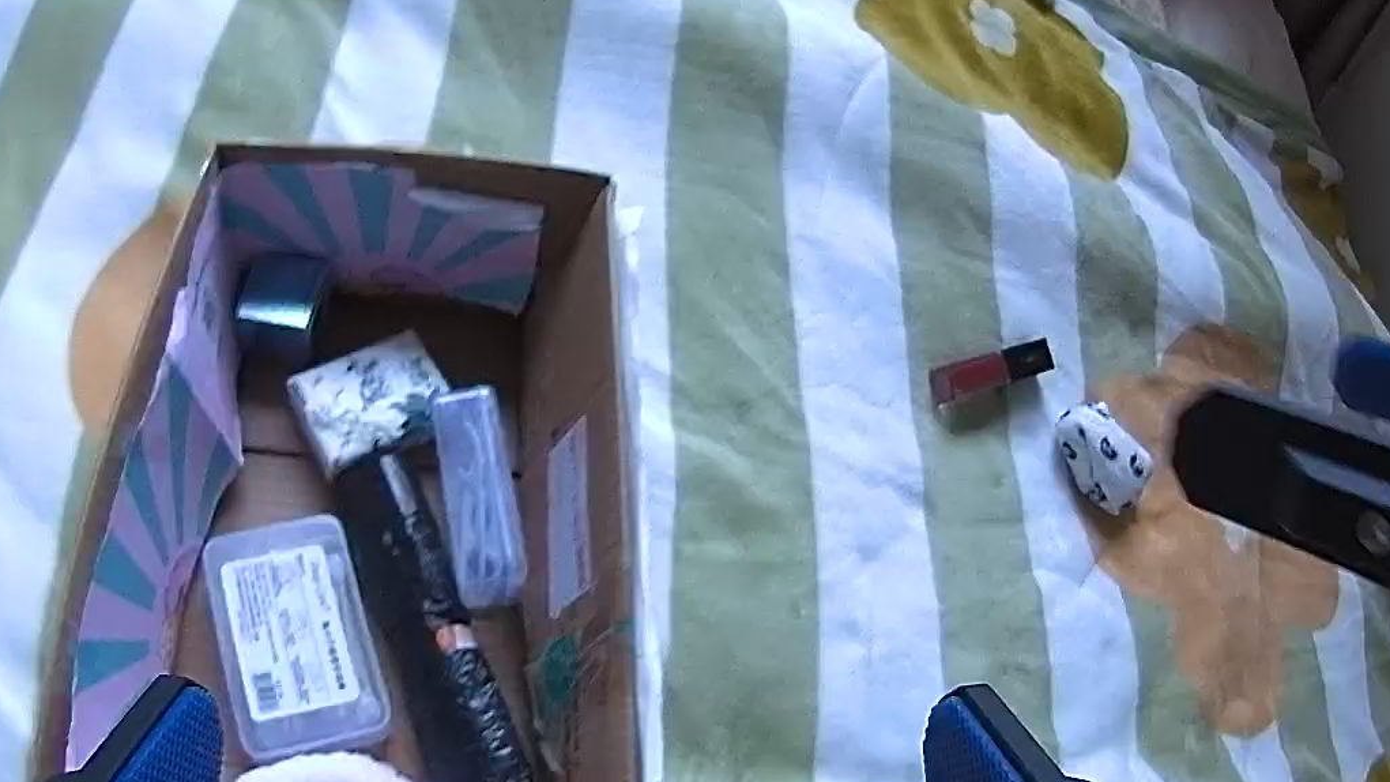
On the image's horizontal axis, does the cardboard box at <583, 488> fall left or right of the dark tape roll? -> right
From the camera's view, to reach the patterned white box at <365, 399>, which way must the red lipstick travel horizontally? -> left
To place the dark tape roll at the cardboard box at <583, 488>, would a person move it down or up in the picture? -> down
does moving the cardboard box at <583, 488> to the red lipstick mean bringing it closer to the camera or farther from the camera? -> farther
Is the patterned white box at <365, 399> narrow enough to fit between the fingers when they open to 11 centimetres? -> yes
